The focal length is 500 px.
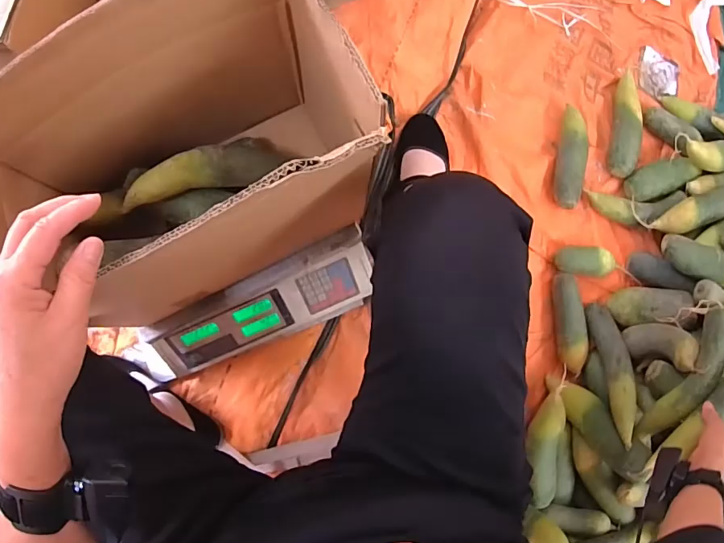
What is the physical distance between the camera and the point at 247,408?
0.742 meters

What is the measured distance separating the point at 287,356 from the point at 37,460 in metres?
0.521

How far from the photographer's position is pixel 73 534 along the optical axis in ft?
0.838

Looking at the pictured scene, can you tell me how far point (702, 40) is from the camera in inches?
33.50

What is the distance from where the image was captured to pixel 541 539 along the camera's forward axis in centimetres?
62.9

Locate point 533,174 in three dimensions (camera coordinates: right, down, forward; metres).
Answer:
(0.299, -0.164, 0.812)

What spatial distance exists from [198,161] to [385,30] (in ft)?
1.503

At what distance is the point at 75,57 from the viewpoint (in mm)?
332

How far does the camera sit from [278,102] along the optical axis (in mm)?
625

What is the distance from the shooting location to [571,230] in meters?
0.819

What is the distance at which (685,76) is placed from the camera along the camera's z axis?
34.58 inches

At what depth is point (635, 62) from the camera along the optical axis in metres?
0.855

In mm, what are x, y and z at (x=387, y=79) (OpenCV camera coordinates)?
(47, -324, 795)

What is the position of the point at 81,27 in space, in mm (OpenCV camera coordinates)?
(-220, -192, 311)

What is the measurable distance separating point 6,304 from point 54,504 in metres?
0.136
